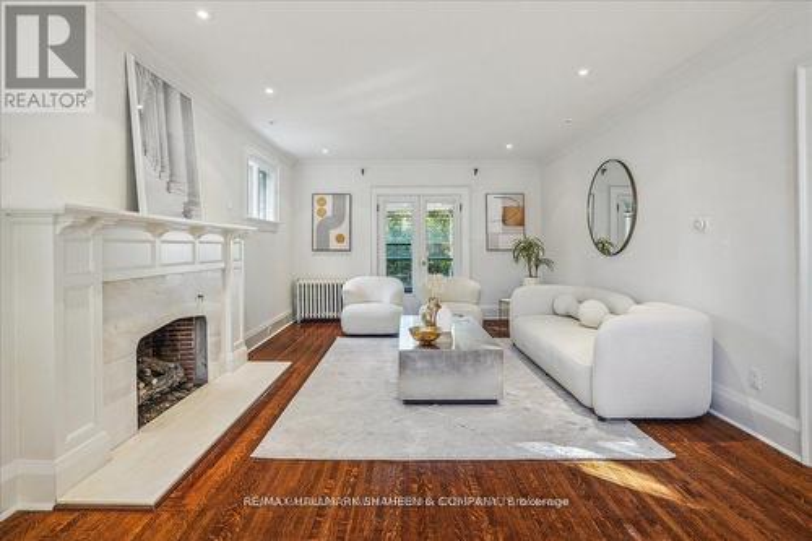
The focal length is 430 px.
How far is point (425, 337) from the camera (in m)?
3.40
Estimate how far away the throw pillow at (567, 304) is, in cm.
469.1
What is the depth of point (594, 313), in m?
4.06
